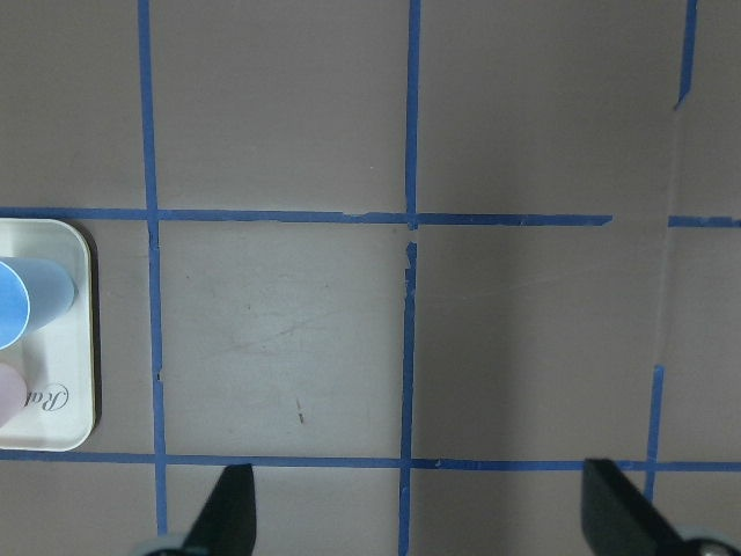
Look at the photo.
Q: Determine the displacement, expressed in the gripper frame, that brings the fingertips to the cup at pixel <37, 289>. No need to be exact.
A: 290 mm to the left; 18 mm up; 281 mm forward
